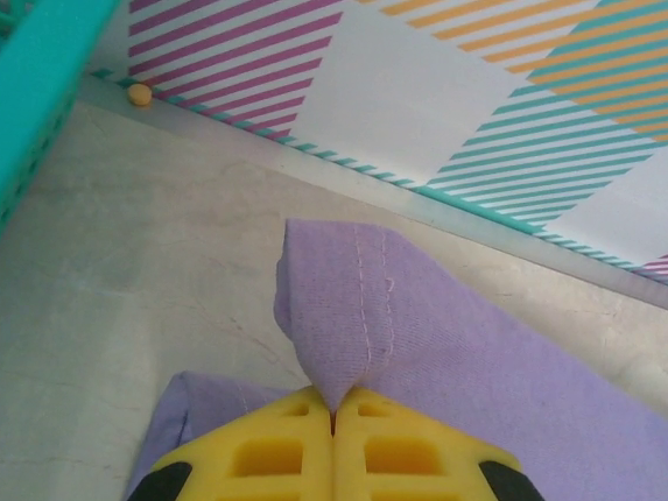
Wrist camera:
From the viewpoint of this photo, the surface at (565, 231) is 295 millimetres away.
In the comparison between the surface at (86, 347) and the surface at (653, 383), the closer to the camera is the surface at (86, 347).
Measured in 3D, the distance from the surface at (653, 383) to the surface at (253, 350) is 232 millimetres.
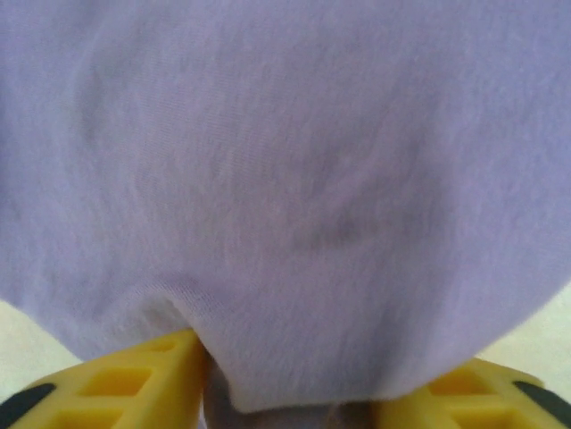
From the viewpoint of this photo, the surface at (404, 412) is 64 millimetres away.
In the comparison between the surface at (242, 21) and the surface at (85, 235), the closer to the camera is the surface at (242, 21).
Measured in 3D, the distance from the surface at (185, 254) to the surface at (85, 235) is 43 millimetres.
